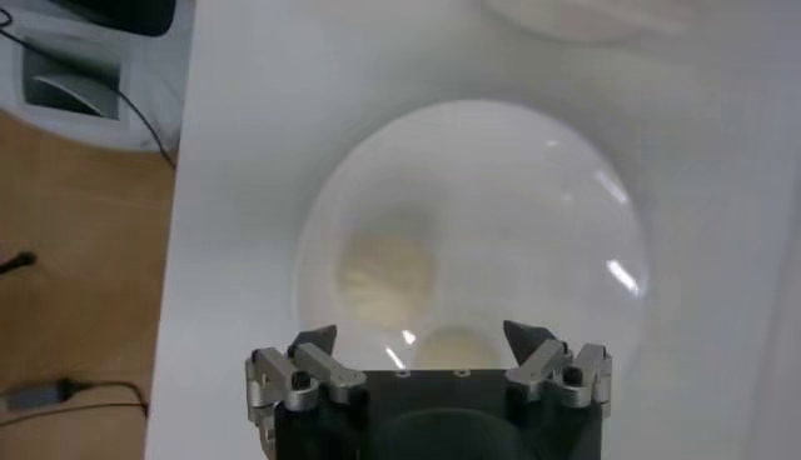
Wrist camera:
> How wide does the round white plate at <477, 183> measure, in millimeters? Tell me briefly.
The round white plate at <477, 183> is approximately 301 millimeters in width.
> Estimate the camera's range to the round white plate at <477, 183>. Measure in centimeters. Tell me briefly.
The round white plate at <477, 183> appears at a camera distance of 36.4 centimeters.
